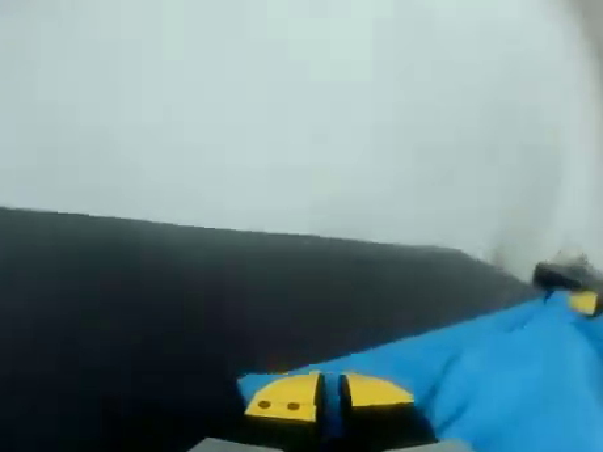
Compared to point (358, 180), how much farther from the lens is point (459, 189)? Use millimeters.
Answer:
104
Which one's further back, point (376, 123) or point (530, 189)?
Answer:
point (530, 189)
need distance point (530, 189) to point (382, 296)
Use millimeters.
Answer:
828
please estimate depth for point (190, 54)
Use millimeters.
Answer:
289
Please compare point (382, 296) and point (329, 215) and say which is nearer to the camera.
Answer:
point (382, 296)
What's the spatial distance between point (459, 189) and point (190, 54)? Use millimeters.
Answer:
578
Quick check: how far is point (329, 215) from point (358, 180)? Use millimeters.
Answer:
75
